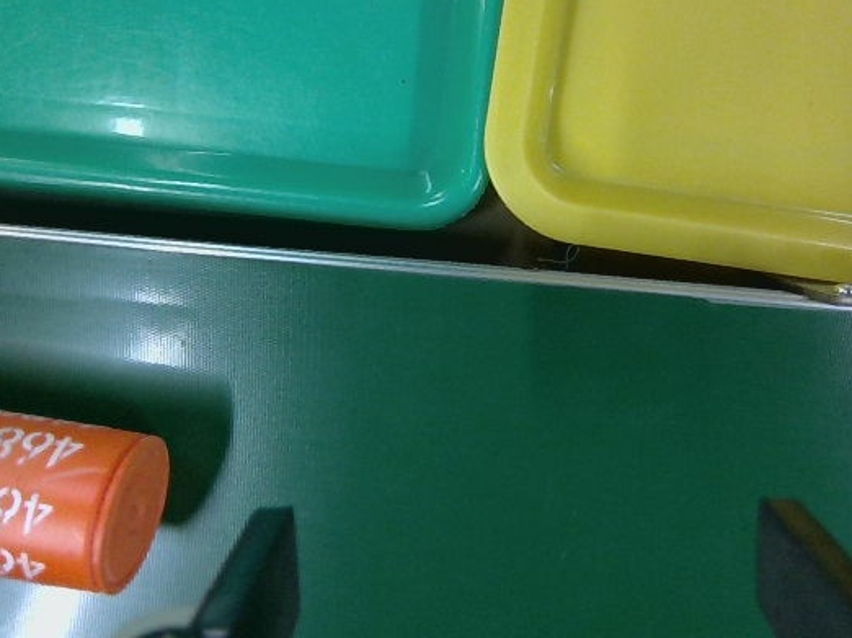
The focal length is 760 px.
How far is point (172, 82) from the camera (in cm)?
29.6
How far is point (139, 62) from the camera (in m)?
0.29
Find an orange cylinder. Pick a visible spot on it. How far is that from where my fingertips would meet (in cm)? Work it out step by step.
Where the fingertips would meet: at (521, 519), depth ≈ 16.0 cm
Orange cylinder: at (49, 500), depth ≈ 20.5 cm
Ahead = object depth - fingertip depth = 20.5 - 16.0 = 4.5 cm
Right of the fingertips ≈ -12.4 cm
Down from the fingertips ≈ 1.1 cm
Straight-line distance = √(ahead² + right² + down²) = √(4.5² + (-12.4)² + 1.1²) = 13.2 cm
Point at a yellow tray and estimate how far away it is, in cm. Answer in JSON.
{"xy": [740, 70], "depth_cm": 29.3}
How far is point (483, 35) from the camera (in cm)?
26.9
